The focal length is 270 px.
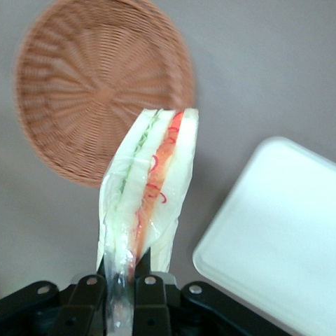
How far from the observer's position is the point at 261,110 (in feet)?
1.40

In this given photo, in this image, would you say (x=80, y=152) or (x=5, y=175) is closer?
(x=80, y=152)

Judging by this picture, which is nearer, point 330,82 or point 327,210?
point 330,82

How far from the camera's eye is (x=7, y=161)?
1.679 ft

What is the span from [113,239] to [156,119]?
0.09 metres

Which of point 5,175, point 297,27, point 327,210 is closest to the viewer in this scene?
point 297,27

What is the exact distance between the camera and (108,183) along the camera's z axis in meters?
0.15

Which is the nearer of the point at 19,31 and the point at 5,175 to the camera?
the point at 19,31

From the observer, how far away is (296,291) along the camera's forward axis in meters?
0.47

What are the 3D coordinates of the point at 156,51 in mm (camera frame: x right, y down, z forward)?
(-18, -178, 415)

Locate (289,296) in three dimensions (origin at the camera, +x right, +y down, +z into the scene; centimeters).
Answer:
(20.5, 21.8, 46.9)

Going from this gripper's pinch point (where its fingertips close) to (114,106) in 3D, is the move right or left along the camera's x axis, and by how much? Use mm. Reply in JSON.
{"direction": "left", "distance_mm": 66}

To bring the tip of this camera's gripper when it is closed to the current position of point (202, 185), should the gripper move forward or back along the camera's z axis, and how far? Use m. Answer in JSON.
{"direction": "forward", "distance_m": 0.299}

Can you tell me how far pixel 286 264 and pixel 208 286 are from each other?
16.02 inches

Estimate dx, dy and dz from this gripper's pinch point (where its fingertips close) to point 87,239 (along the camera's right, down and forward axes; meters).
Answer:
(-0.132, 0.083, 0.353)

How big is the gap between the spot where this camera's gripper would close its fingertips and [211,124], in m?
0.32

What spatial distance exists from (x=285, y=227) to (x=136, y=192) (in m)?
0.38

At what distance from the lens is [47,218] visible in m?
0.52

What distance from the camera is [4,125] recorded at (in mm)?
499

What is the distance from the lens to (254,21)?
406 millimetres

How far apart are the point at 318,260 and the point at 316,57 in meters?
0.31

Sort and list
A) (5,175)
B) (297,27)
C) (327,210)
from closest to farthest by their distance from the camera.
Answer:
(297,27) → (327,210) → (5,175)

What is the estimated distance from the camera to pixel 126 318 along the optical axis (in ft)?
0.40

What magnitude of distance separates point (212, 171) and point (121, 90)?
200mm

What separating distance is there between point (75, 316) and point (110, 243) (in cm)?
4.9

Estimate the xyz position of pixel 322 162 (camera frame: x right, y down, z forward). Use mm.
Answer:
(233, -8, 424)

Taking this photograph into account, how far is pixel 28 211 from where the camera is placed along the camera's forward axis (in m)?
0.53
